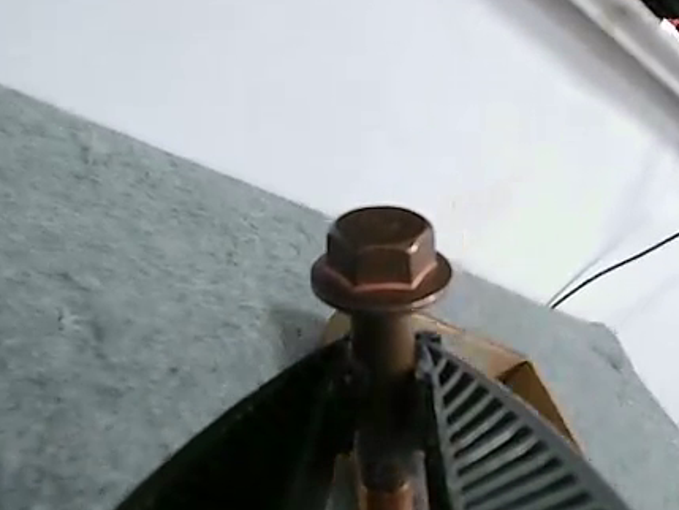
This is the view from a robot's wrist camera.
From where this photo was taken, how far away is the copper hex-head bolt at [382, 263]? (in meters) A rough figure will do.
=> 0.12 m
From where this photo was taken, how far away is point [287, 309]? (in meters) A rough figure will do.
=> 0.42 m
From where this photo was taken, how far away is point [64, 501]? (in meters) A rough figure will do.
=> 0.25 m
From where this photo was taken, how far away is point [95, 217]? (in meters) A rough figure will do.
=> 0.38 m
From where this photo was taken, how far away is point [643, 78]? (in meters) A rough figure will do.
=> 0.59 m
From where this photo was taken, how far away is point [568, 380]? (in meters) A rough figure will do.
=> 0.60 m
